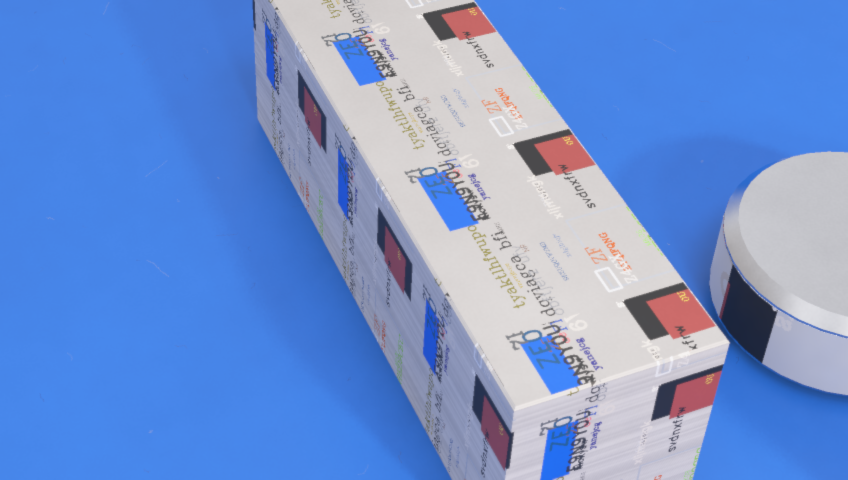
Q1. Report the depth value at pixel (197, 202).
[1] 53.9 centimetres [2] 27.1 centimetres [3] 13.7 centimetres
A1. 1

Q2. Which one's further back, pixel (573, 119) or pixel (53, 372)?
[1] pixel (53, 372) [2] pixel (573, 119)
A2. 2

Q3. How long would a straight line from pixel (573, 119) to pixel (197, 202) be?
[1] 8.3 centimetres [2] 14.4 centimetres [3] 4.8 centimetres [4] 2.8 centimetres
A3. 2

